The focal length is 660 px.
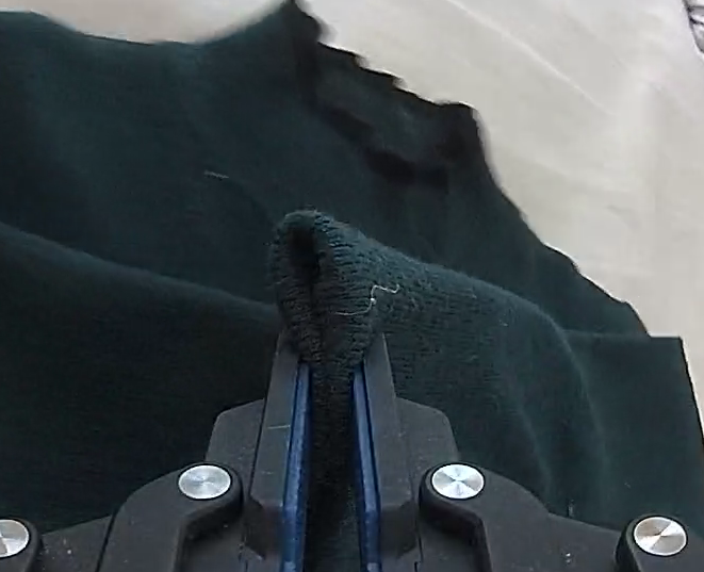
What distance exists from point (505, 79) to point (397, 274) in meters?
0.26

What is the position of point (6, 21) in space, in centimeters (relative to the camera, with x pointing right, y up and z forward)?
(-8.9, 6.4, 13.9)

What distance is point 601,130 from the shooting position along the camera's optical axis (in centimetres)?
42.9

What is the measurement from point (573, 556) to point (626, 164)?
1.434ft

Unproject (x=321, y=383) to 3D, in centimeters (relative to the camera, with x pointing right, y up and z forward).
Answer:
(-0.5, -1.6, 10.8)

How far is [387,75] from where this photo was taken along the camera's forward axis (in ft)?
0.84

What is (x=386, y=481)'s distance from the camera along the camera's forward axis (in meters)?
0.08

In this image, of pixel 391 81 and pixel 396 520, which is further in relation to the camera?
pixel 391 81

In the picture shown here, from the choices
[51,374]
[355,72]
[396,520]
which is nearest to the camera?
[396,520]

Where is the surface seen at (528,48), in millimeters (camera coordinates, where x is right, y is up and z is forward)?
(111, 144, 375)

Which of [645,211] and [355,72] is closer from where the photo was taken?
[355,72]

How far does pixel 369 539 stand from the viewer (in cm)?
7.2

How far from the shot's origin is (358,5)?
0.27 meters

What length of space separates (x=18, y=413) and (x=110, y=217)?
58 mm

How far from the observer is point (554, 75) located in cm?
39.5

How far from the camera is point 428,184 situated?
0.818 ft

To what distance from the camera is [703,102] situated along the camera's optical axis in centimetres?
70.0

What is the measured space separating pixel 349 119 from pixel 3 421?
0.15 meters

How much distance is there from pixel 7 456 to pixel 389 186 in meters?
0.16

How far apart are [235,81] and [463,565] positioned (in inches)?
6.49

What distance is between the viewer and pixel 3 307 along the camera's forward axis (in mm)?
123

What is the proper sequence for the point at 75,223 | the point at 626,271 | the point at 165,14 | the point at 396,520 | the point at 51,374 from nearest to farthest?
1. the point at 396,520
2. the point at 51,374
3. the point at 75,223
4. the point at 165,14
5. the point at 626,271

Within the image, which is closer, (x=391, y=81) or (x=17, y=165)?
(x=17, y=165)
